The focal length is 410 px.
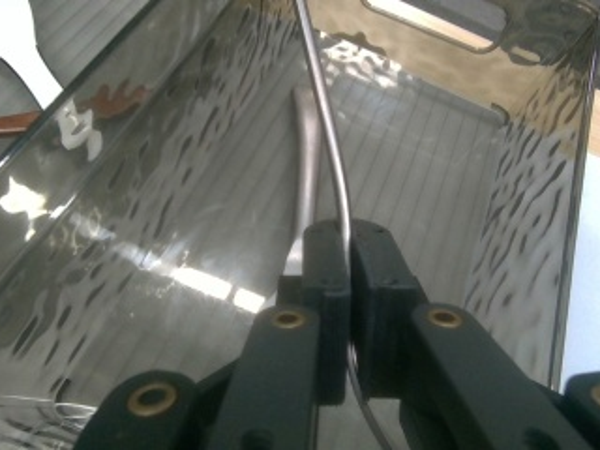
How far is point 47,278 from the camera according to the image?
125 millimetres

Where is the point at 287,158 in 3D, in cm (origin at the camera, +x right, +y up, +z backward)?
(-0.7, 3.7, -22.5)

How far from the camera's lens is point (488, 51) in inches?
9.06

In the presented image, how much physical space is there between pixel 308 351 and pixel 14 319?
0.098m

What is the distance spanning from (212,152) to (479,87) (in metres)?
0.168

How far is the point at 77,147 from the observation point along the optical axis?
0.149 m

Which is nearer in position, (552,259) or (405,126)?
(552,259)

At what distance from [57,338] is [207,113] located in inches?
4.34

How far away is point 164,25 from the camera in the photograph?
0.167m

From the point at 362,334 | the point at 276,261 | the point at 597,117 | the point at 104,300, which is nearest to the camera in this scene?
the point at 362,334

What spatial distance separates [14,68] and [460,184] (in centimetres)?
24.4

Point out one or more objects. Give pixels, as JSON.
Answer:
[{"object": "metal utensil", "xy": [323, 104]}]

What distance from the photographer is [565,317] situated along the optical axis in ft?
0.412

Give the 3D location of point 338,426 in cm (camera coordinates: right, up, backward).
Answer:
(1.6, -8.5, -17.1)

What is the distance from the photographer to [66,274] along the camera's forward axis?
0.135 metres

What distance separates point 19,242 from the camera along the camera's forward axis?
143 mm

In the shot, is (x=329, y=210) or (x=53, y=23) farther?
(x=53, y=23)

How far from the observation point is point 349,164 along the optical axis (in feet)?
0.756
